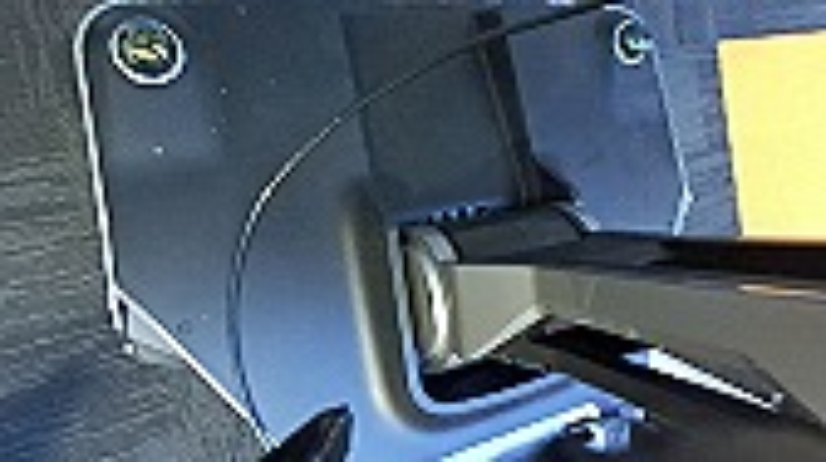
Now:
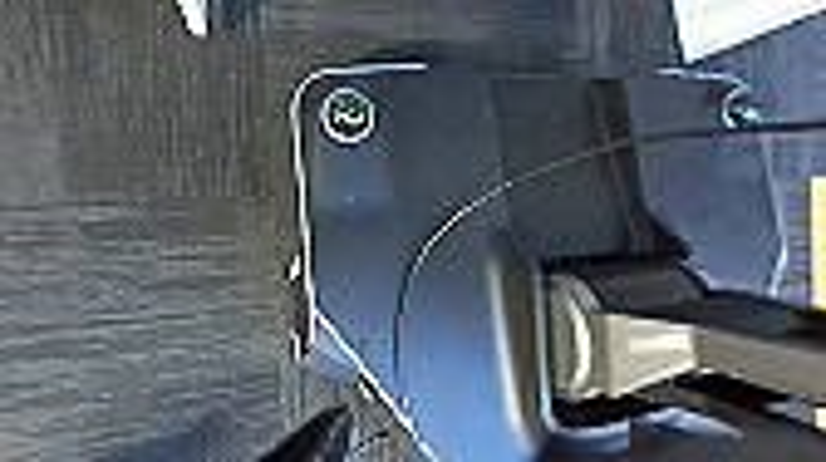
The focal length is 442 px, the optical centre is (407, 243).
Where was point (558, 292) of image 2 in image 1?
[414, 247]
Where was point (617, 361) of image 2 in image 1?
[468, 318]
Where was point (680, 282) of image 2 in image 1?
[558, 227]
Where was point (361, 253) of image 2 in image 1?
[178, 217]
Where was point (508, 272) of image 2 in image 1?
[365, 230]
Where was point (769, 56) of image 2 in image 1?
out of view
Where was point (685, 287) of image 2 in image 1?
[562, 231]
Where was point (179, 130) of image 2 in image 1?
out of view
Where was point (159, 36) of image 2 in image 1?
out of view
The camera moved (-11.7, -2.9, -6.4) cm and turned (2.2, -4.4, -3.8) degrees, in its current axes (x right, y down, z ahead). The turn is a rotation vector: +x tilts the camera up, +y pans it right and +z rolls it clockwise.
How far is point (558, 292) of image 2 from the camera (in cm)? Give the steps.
Match in image 1: (414, 247)
Lens distortion: small
Without the rotation = (414, 247) rotated by (-2.2, 4.4, 3.8) degrees = (447, 266)
Disparity in x = 447 - 558 = -111 px
Pixels from centre = 447 - 407 = 40 px
Depth = (focal length * move right - pixels from centre * move ahead) / disparity = (442 * (-11.7) - 40 * (-6.4)) / (-111) = (-5171.4 - (-256)) / (-111) = -4915.4 / (-111) = 44.3 cm
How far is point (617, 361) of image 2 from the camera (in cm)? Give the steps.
Match in image 1: (468, 318)
Lens distortion: small
Without the rotation = (468, 318) rotated by (-2.2, 4.4, 3.8) degrees = (498, 342)
Disparity in x = 498 - 617 = -119 px
Pixels from centre = 498 - 407 = 91 px
Depth = (focal length * move right - pixels from centre * move ahead) / disparity = (442 * (-11.7) - 91 * (-6.4)) / (-119) = (-5171.4 - (-582.4)) / (-119) = -4589 / (-119) = 38.6 cm
